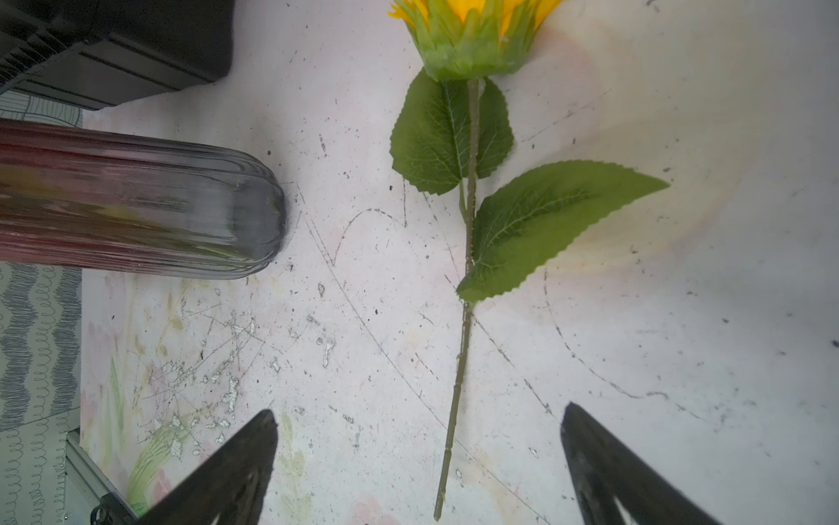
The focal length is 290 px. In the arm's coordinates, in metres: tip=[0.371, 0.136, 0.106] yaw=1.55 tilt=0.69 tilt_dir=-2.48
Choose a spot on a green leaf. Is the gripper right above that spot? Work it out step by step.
Green leaf: at (537, 214)
Going straight down, the gripper lands at: (487, 356)
Error right in the image ≈ 0.033 m
Error up in the image ≈ 0.070 m
Image right, in the arm's axes = (cos(yaw), sin(yaw)) = (cos(1.55), sin(1.55)) = (0.021, 1.000)
Image up, in the arm's axes = (-sin(yaw), cos(yaw)) = (-1.000, 0.021)
Move = error right × image right + error up × image up = 0.033 × (0.021, 1.000) + 0.070 × (-1.000, 0.021) = (-0.069, 0.034) m
New position = tip + move = (0.371, 0.136) + (-0.069, 0.034) = (0.302, 0.170) m
Distance to move = √((-0.069)² + 0.034²) = 0.077 m
Lined up (within 0.02 m)? 0.077 ≥ 0.02, so no
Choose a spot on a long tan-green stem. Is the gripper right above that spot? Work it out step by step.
Long tan-green stem: at (476, 119)
Going straight down, the gripper lands at: (487, 356)
Error right in the image ≈ 0.001 m
Error up in the image ≈ 0.123 m
Image right, in the arm's axes = (cos(yaw), sin(yaw)) = (cos(1.55), sin(1.55)) = (0.021, 1.000)
Image up, in the arm's axes = (-sin(yaw), cos(yaw)) = (-1.000, 0.021)
Move = error right × image right + error up × image up = 0.001 × (0.021, 1.000) + 0.123 × (-1.000, 0.021) = (-0.123, 0.004) m
New position = tip + move = (0.371, 0.136) + (-0.123, 0.004) = (0.248, 0.140) m
Distance to move = √((-0.123)² + 0.004²) = 0.123 m
Lined up (within 0.02 m)? 0.123 ≥ 0.02, so no
